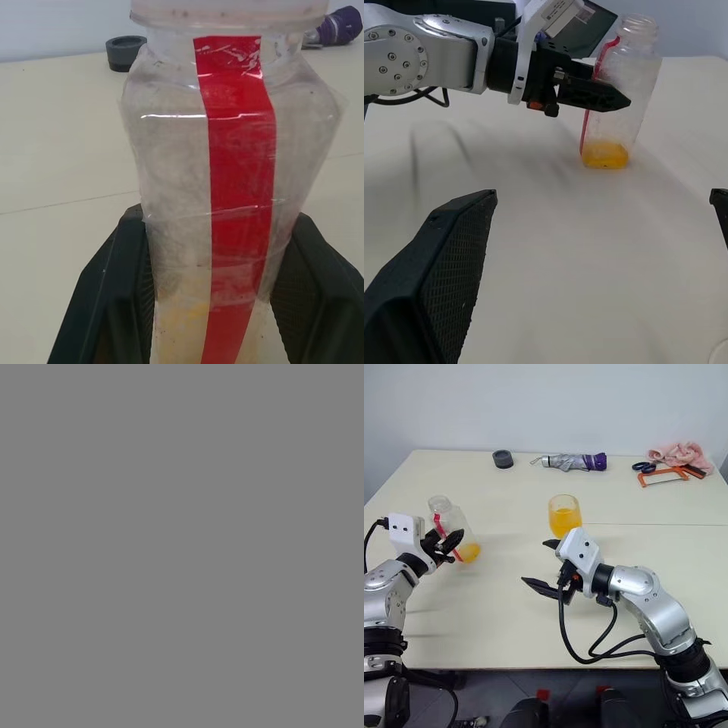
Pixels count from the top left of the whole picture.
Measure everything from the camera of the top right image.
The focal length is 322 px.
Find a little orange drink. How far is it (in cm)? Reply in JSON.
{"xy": [605, 155], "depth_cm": 36.9}
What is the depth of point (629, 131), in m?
0.355
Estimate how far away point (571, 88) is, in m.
0.310
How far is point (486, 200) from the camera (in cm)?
9.5
